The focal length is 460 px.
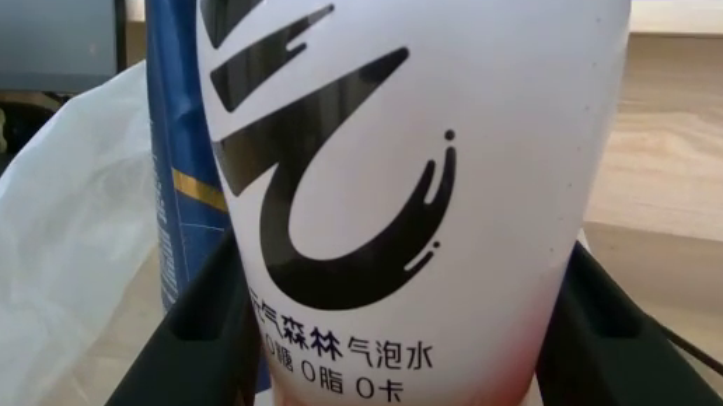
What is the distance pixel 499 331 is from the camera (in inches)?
2.93

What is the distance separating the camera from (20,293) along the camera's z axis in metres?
0.16

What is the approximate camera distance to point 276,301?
75 millimetres

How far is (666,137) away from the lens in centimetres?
37.1

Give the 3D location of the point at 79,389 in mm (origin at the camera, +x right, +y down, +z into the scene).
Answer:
(-118, 78, 186)

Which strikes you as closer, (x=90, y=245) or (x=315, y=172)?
(x=315, y=172)

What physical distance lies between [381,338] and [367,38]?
44 mm

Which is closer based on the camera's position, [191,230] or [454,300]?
[454,300]

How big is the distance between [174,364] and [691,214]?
43.6cm

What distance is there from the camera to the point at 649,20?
266 mm

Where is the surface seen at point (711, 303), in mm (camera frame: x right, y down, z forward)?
(231, 66, 301)

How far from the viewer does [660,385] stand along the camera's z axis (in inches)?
2.74

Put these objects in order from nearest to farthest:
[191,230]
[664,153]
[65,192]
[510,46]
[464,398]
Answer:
1. [510,46]
2. [464,398]
3. [191,230]
4. [65,192]
5. [664,153]

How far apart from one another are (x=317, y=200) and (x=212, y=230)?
87 millimetres

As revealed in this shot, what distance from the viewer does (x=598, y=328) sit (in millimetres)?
87

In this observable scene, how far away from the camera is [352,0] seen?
0.05 meters

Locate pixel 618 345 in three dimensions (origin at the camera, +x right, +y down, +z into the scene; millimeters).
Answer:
(44, 24, 77)

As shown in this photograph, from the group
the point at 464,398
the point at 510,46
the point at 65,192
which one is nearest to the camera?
the point at 510,46

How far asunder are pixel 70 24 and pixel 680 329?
49.4cm

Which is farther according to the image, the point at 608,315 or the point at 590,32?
the point at 608,315

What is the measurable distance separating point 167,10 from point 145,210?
0.490 feet

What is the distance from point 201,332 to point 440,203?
0.174 feet

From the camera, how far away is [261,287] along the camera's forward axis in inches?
3.01
